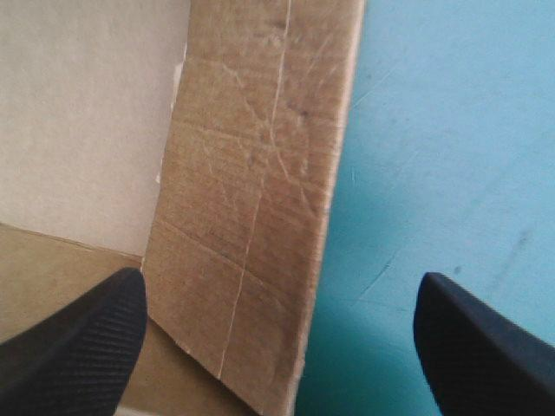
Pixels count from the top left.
### Tell me if the point at 344,159 is beyond 40 centimetres from the camera. Answer in JSON.
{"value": false}

### Estimate the distance from the camera to the point at 58,69. Answer in centimeters. Answer in JSON.
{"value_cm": 25.3}

### Camera-to-point at 143,89 range? Answer in centimeters. Answer in JSON.
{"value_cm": 24.8}

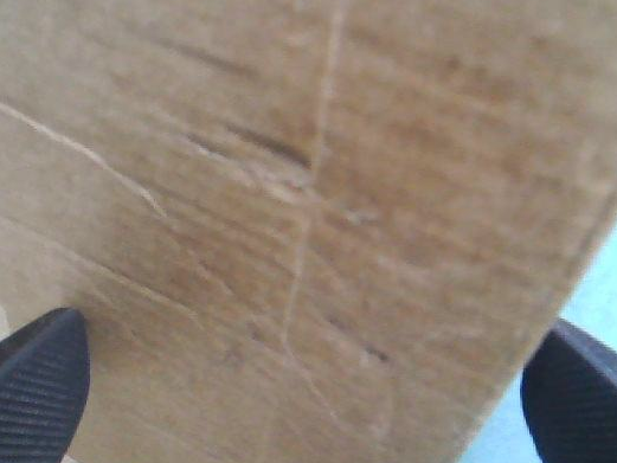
### Tell me if the point at 367,152 is beyond 20 centimetres from the camera. Answer in JSON.
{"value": false}

### Estimate the distance from the camera to the point at 79,402. Answer in centimeters. Answer in JSON.
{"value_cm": 11.9}

### Camera-to-point at 601,327 range? Answer in centimeters. Answer in JSON.
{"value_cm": 23.0}

